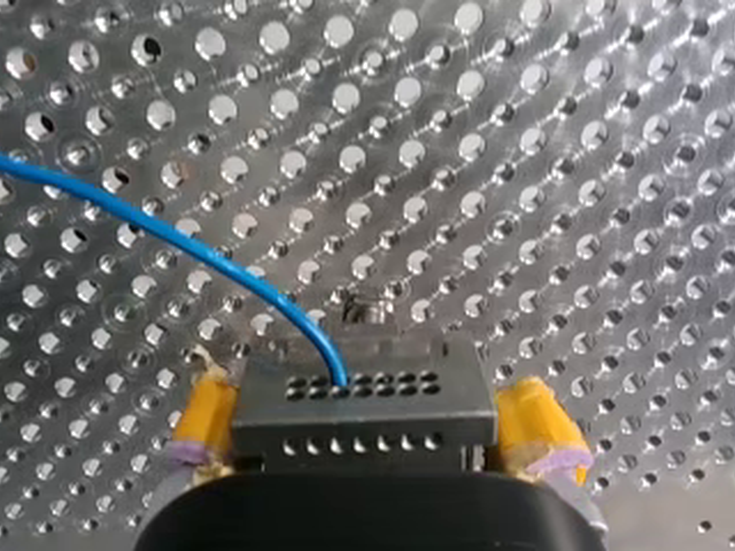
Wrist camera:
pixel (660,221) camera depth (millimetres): 243
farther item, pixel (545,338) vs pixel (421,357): pixel (545,338)
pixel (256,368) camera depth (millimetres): 130
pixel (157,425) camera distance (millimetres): 275
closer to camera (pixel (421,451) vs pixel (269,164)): pixel (421,451)
